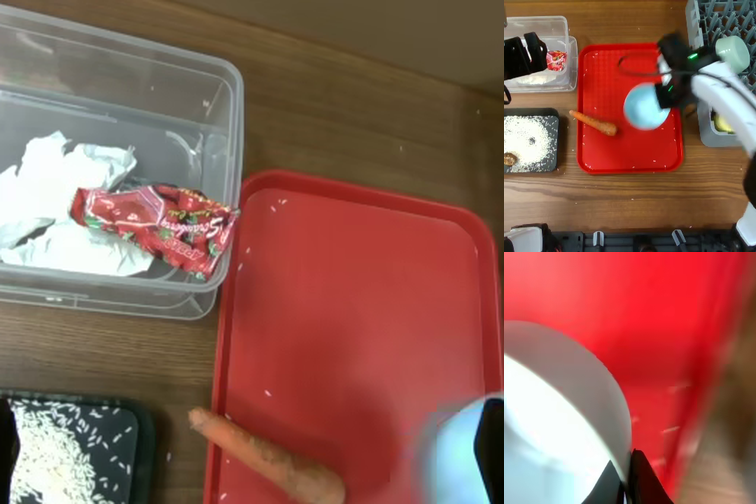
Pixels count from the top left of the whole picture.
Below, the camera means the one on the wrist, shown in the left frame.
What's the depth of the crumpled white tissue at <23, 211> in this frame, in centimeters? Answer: approx. 36.5 cm
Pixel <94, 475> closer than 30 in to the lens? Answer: yes
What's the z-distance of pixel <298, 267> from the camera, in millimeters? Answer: approx. 457 mm
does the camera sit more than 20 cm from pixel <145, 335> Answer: yes
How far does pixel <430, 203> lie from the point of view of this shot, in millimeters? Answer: approx. 505 mm
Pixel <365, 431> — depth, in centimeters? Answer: approx. 43.7 cm
